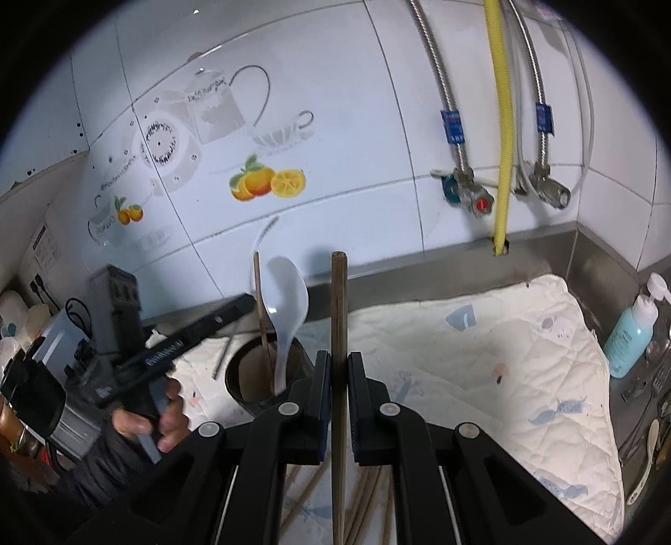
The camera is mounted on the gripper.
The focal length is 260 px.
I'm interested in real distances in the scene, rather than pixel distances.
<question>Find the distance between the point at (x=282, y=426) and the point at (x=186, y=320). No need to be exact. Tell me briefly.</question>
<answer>Approximately 0.43 metres.</answer>
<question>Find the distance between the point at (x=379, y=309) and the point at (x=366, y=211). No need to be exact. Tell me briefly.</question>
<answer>Approximately 0.15 metres.</answer>
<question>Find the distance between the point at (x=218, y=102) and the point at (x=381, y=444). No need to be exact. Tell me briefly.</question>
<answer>Approximately 0.35 metres.</answer>
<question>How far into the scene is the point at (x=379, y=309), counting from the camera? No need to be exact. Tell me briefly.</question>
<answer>0.38 metres from the camera.</answer>
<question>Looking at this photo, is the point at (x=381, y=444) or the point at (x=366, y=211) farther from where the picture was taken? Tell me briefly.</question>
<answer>The point at (x=366, y=211) is further away.</answer>
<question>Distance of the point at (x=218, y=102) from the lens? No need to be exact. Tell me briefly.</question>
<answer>About 0.23 metres from the camera.</answer>
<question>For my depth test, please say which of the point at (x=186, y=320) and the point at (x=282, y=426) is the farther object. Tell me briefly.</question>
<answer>The point at (x=186, y=320) is farther.</answer>
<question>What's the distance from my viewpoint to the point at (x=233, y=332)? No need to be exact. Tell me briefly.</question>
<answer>Approximately 0.42 metres.</answer>
